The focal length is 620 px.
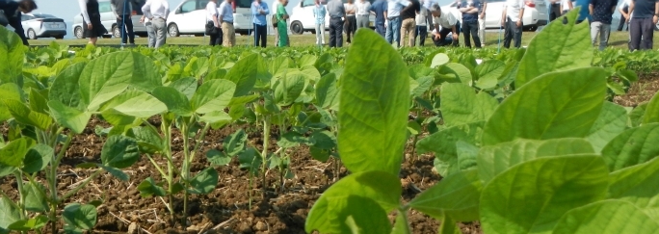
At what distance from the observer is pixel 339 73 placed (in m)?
2.23

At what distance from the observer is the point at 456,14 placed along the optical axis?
19.1m

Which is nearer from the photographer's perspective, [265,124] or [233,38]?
[265,124]

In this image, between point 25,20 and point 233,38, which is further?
point 25,20

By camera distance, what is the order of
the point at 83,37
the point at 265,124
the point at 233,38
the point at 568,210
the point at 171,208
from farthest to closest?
the point at 83,37, the point at 233,38, the point at 265,124, the point at 171,208, the point at 568,210

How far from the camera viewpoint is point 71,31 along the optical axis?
102 ft

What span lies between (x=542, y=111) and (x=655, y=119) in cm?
25

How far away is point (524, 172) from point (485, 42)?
1681 centimetres

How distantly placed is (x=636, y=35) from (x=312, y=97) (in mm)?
10916

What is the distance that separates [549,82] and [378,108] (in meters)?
0.15

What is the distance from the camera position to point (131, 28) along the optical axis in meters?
19.2

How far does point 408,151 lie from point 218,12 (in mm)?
13159

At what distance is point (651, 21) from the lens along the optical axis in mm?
10983

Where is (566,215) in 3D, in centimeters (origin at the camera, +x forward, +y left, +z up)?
(46, -18, -7)

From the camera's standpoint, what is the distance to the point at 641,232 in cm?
41

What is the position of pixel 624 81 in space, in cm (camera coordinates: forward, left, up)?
(458, -221, 27)

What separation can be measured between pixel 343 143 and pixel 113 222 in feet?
4.44

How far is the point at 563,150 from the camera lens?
0.48 m

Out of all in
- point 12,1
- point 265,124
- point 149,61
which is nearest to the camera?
point 149,61

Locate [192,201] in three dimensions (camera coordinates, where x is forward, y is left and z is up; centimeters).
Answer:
(192, 42, -26)

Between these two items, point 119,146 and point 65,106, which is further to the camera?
point 119,146

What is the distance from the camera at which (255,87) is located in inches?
78.4

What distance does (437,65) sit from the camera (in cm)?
225
